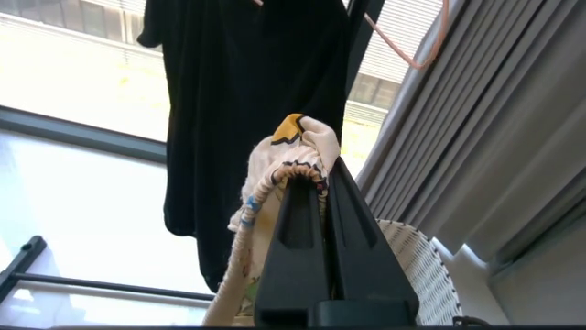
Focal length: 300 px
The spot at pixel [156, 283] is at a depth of 120.4 cm.
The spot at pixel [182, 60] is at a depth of 79.7 cm.
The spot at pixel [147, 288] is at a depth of 117.0 cm.
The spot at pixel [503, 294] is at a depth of 160.6 cm.
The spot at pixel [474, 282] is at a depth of 168.8 cm.
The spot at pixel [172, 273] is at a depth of 125.5 cm.
